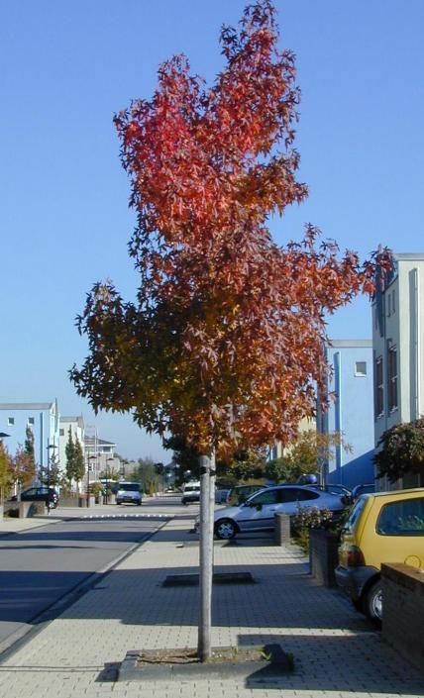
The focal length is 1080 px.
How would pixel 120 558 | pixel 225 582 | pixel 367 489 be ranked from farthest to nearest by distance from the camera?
pixel 367 489, pixel 120 558, pixel 225 582

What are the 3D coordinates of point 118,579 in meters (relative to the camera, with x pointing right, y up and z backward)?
(-1.74, -4.29, -20.06)

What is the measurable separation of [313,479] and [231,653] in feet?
111

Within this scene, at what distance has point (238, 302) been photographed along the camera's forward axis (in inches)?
364

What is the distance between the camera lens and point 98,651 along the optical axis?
37.5 feet

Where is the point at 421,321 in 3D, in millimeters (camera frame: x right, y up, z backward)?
(5702, 755, -29359)

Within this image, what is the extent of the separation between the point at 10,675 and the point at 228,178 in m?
5.13

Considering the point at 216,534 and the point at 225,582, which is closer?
the point at 225,582

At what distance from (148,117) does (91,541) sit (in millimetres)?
24481

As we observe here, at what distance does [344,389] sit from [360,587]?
39.4 m

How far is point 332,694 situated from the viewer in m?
8.46

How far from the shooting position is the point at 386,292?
3164cm

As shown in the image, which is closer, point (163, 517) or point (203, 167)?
point (203, 167)

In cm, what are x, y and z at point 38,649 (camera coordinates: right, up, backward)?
(-189, -328, -1174)

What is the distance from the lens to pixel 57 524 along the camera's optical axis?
46.4 metres

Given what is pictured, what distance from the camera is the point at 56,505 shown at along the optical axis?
7288cm

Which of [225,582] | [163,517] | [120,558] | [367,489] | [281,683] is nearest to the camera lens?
[281,683]

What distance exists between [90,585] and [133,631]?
673cm

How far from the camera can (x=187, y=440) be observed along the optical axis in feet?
31.2

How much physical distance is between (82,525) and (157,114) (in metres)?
36.1

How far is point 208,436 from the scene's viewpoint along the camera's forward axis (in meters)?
9.44

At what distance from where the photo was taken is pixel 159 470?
6353 cm

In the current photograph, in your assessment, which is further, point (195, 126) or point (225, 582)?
point (225, 582)
